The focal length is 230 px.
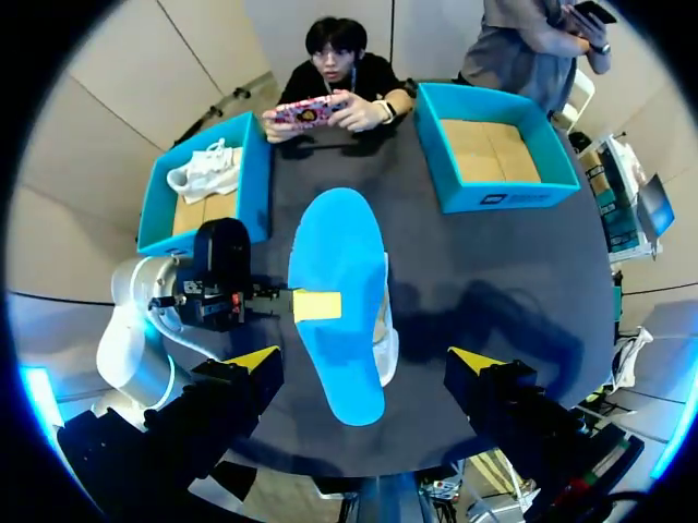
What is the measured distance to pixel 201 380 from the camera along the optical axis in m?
0.057

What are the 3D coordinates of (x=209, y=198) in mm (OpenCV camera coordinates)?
(-444, -199, 530)

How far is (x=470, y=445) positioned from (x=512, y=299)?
1.295 feet

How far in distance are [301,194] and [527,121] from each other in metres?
0.708

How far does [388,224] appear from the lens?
0.500 m

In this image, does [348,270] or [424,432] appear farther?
[424,432]

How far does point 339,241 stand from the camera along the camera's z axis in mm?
205

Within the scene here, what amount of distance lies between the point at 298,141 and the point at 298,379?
610mm

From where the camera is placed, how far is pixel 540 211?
48.8 centimetres

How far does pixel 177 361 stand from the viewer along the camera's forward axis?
1.562 ft

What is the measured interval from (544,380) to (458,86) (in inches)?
31.52

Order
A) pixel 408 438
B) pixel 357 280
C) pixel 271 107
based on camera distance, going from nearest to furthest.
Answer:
1. pixel 357 280
2. pixel 408 438
3. pixel 271 107

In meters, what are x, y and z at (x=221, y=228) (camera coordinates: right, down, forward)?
(-0.136, -0.038, 0.186)

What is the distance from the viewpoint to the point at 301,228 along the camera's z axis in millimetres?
207

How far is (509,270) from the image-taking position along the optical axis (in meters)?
0.473

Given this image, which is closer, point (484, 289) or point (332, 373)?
point (332, 373)

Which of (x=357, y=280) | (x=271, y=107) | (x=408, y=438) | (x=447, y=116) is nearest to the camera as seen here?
(x=357, y=280)

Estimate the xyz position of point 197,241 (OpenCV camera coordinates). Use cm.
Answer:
(-16.0, -2.6, 17.8)

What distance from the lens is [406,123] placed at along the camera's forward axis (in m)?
0.540

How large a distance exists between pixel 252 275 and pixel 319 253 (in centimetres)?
37.0

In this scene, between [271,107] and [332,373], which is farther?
[271,107]

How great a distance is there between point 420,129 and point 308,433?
80.8 centimetres

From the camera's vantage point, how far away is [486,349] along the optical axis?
1.481 ft
